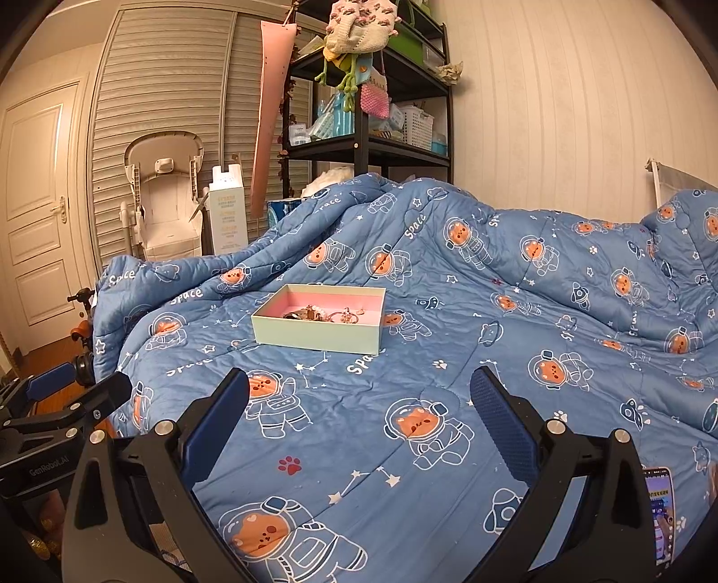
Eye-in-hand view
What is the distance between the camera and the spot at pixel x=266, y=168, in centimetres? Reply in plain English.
It's roughly 101.9 cm from the lens.
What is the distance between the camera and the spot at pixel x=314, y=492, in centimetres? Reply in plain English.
It's roughly 18.3 cm from the lens.
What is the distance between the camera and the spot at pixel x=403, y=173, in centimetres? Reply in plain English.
It's roughly 164.6 cm from the lens.
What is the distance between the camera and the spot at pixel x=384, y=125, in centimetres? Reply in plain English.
It's roughly 100.6 cm from the lens.
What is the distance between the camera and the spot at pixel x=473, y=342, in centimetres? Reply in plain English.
It's roughly 41.2 cm from the lens.
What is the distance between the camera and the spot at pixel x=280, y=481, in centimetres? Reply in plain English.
It's roughly 18.9 cm from the lens.
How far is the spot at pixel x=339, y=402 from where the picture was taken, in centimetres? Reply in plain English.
Somewhere near 30.3 cm.
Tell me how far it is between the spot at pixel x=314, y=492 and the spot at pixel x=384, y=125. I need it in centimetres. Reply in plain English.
Approximately 119.6 cm.
